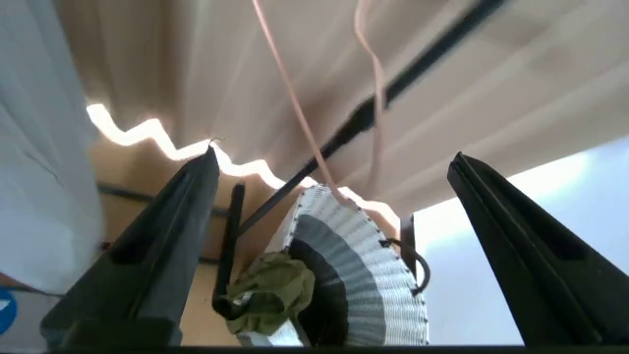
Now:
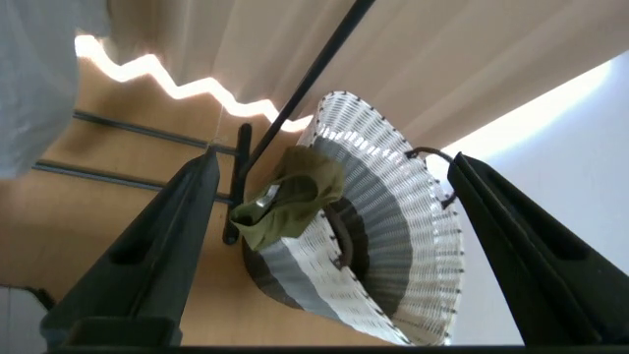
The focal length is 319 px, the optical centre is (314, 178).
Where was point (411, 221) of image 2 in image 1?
[385, 298]
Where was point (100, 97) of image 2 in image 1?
[105, 163]
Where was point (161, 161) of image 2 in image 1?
hidden
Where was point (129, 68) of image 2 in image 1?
[132, 133]
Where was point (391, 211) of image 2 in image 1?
[368, 286]
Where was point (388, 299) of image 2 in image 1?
out of view
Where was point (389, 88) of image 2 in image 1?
[377, 157]
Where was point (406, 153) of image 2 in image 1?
[380, 242]
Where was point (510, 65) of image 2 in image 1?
[491, 148]
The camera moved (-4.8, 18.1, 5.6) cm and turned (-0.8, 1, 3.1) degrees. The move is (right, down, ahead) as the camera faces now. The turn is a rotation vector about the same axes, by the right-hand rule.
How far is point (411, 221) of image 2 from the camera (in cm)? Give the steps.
In image 1: (385, 298)
Lens distortion: small
Corrected for the turn = (385, 298) rotated by (0.8, -1, -3.1) degrees = (385, 289)
Shift in y = 289 − 221 = 68 px
Pixels from centre = 289 − 178 = 111 px
Depth = (focal length × move down − pixels from centre × move ahead) ÷ shift = (319 × 18.1 − 111 × 5.6) ÷ 68 = (5773.9 − 621.6) ÷ 68 = 5152.3 ÷ 68 = 75.8 cm
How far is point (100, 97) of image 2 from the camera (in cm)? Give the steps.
In image 1: (105, 163)
Lens distortion: small
Corrected for the turn = (105, 163) rotated by (0.8, -1, -3.1) degrees = (96, 170)
Shift in y = 170 − 97 = 73 px
Pixels from centre = 170 − 178 = -8 px
Depth = (focal length × move down − pixels from centre × move ahead) ÷ shift = (319 × 18.1 − (-8) × 5.6) ÷ 73 = (5773.9 − (-44.8)) ÷ 73 = 5818.7 ÷ 73 = 79.7 cm
